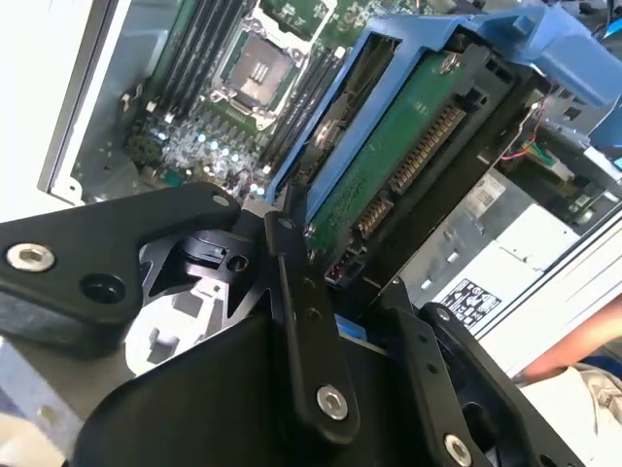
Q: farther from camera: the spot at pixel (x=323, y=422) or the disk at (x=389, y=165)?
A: the disk at (x=389, y=165)
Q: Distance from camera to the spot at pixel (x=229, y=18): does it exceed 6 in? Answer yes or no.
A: yes
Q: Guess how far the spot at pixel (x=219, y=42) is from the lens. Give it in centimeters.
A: 38.8 cm
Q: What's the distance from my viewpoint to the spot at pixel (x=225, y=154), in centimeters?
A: 43.8 cm
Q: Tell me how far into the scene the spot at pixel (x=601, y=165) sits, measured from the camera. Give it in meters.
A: 0.309 m
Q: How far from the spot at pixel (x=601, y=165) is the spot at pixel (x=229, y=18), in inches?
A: 14.1 in
